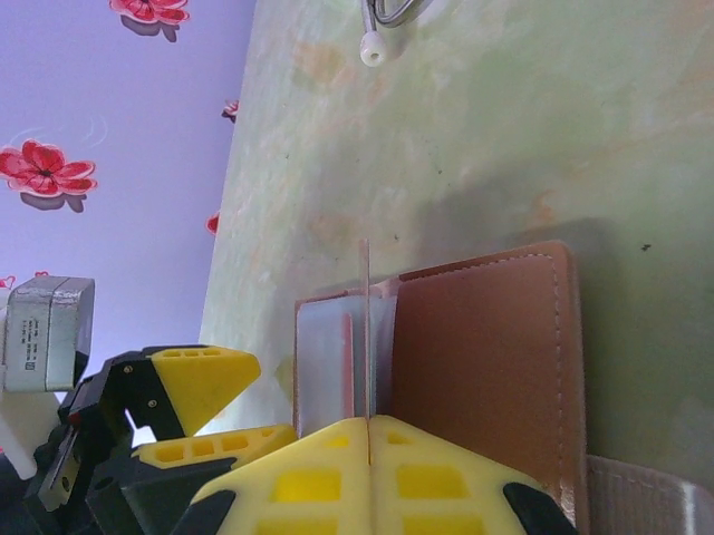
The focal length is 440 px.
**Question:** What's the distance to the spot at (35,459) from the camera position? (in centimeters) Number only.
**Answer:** 17.4

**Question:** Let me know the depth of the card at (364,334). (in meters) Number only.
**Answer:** 0.142

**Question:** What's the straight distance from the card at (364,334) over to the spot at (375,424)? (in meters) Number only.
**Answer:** 0.057

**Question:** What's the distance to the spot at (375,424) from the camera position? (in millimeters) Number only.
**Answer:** 85

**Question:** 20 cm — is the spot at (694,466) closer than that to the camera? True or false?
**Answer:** True.

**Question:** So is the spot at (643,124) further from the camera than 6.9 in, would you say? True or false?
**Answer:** False.

